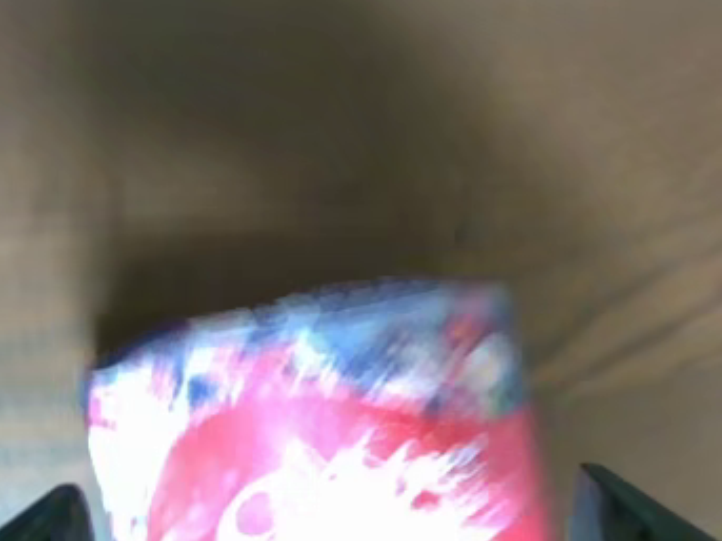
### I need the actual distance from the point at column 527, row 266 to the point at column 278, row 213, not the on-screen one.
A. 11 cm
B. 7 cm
A.

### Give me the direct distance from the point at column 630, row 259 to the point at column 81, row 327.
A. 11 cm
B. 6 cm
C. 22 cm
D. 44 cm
C.

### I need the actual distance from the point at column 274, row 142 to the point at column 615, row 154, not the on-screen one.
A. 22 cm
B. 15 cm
B.

